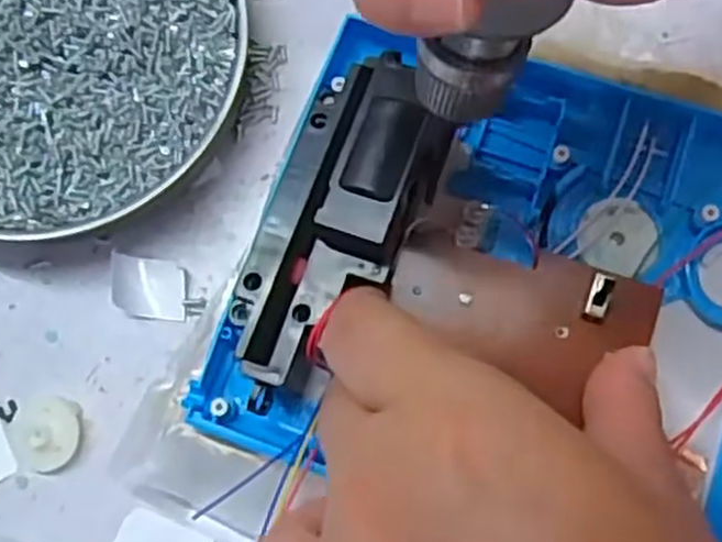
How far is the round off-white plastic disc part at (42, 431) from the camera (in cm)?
26.8
